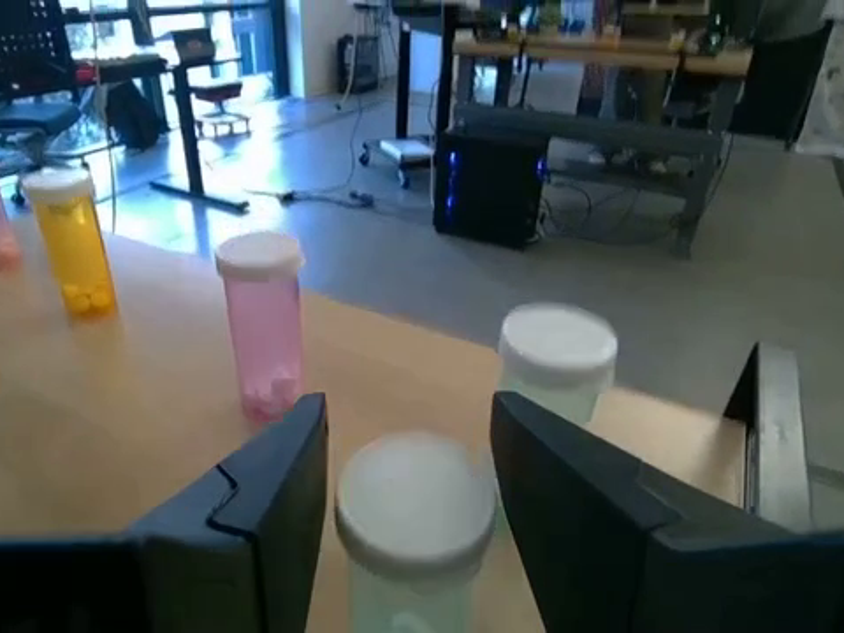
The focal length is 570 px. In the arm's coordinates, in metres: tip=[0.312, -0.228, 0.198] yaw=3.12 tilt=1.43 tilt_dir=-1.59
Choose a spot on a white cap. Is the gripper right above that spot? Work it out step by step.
White cap: pixel (412, 502)
Going straight down, the gripper lands at: (412, 611)
Offset right in the picture ≈ -0.004 m
Offset up in the picture ≈ -0.022 m (measured parallel to the ground, though from here the point appears above the landing spot)
Picture right, in the arm's axes = (cos(yaw), sin(yaw)) = (cos(3.12), sin(3.12)) = (-1.000, 0.022)
Picture up, in the arm's axes = (-sin(yaw), cos(yaw)) = (-0.022, -1.000)
Move = offset right × picture right + offset up × picture up = -0.004 × (-1.000, 0.022) + (-0.022) × (-0.022, -1.000) = (0.004, 0.022) m
New position = tip + move = (0.312, -0.228) + (0.004, 0.022) = (0.316, -0.206) m
Distance to move = √(0.004² + 0.022²) = 0.022 m
Lined up (within 0.02 m)? 0.022 ≥ 0.02, so no
